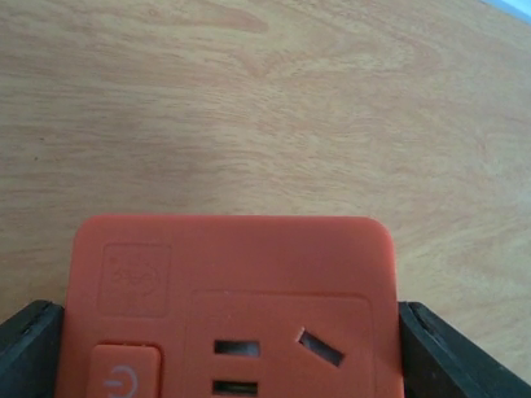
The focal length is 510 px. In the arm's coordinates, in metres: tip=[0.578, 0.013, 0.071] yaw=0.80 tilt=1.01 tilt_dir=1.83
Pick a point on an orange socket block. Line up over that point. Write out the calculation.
Orange socket block: pixel (227, 340)
Spot straight below the gripper: (224, 328)
Offset right in the image ~ -0.006 m
Offset up in the image ~ -0.001 m
Image right, in the arm's axes = (cos(yaw), sin(yaw)) = (cos(0.80), sin(0.80)) = (0.697, 0.717)
Image up, in the arm's axes = (-sin(yaw), cos(yaw)) = (-0.717, 0.697)
Move = offset right * image right + offset up * image up = -0.006 * (0.697, 0.717) + (-0.001) * (-0.717, 0.697) = (-0.003, -0.005) m
Target = tip + move = (0.578, 0.013) + (-0.003, -0.005) = (0.575, 0.008) m
Distance to move = sqrt((-0.003)**2 + (-0.005)**2) = 0.006 m
Lined up to begin with (within 0.02 m)? 0.006 < 0.02, so yes
